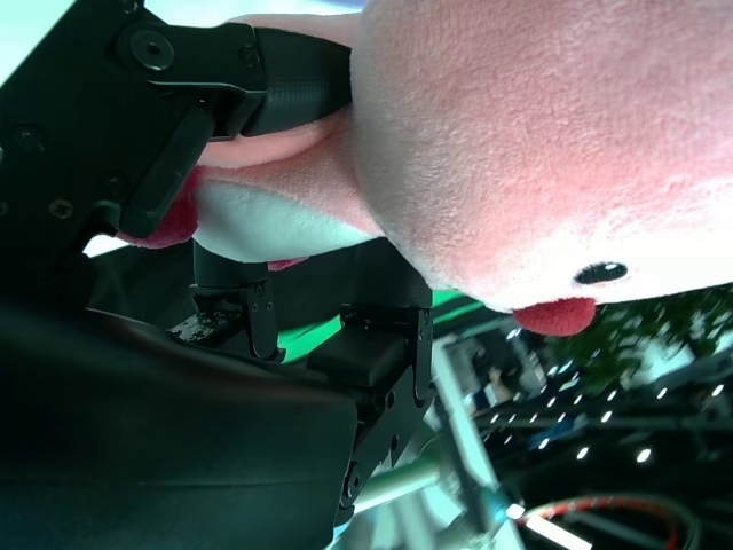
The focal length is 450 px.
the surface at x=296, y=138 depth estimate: 0.08m.
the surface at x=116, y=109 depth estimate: 0.06m.
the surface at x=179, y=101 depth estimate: 0.07m.
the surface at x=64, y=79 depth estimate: 0.06m.
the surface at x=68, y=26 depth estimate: 0.06m.
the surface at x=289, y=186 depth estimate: 0.08m.
